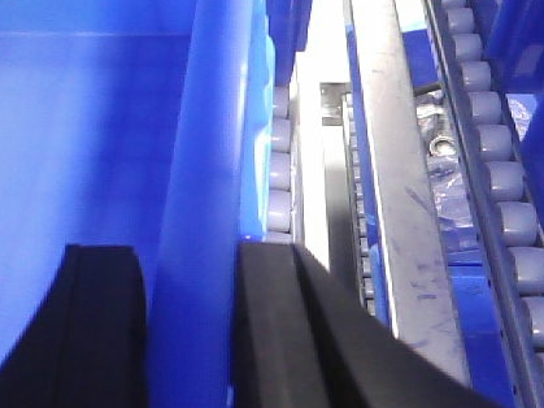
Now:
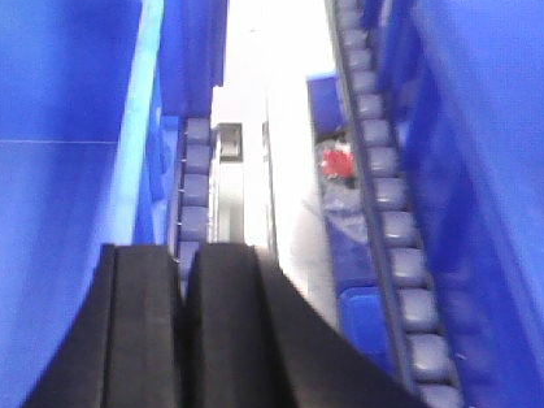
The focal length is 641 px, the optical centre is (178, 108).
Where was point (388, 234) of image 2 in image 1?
[506, 229]
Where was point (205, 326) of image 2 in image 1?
on the gripper
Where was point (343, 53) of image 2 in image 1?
[439, 12]
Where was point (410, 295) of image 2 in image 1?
[538, 304]
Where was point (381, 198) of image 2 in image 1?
[495, 185]
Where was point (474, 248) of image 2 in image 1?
out of view
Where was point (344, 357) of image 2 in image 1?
on the gripper
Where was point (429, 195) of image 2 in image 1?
out of view
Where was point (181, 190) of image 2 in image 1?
hidden
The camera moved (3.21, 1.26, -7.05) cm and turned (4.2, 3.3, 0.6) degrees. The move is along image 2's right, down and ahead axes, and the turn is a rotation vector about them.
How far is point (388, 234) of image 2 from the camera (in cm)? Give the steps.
Match in image 1: (506, 229)
Lens distortion: small
Corrected for the turn = (506, 229) rotated by (-4.2, -3.3, -0.6) degrees = (467, 271)
Shift in x = 467 - 388 = 79 px
Pixels from centre = 467 - 178 = 289 px
Depth = (focal length · move right - pixels from centre · move ahead) / shift = (641 · 3.21 - 289 · (-7.05)) / 79 = (2057.61 - (-2037.45)) / 79 = 4095.06 / 79 = 51.8 cm
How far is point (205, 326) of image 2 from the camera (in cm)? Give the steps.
Match in image 1: it moves with the camera, so can't triangulate
Depth ≈ 9.4 cm
